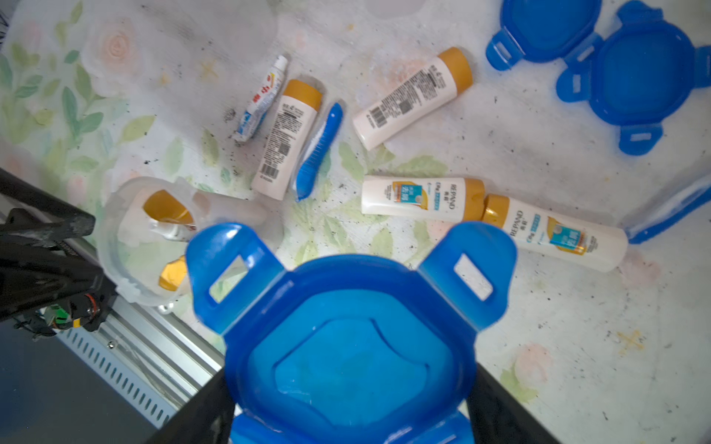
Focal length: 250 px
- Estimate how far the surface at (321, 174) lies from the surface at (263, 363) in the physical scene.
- 23.2cm.
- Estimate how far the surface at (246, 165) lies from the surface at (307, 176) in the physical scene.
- 8.5cm.
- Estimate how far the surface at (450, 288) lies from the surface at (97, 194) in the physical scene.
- 46.1cm.
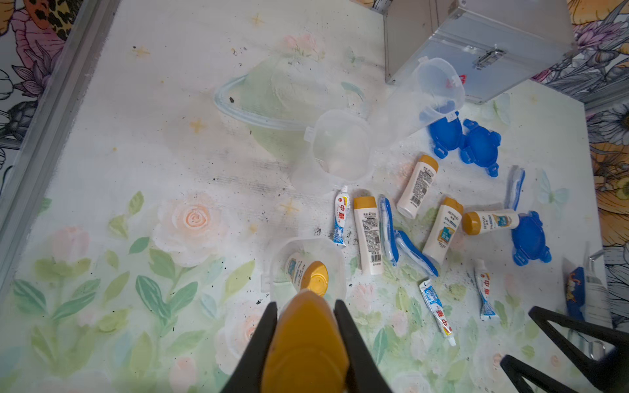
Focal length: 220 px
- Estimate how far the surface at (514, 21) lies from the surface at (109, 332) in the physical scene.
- 67.9cm.
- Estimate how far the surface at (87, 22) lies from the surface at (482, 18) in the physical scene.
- 57.6cm.
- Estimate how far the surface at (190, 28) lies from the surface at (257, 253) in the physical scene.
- 36.0cm.
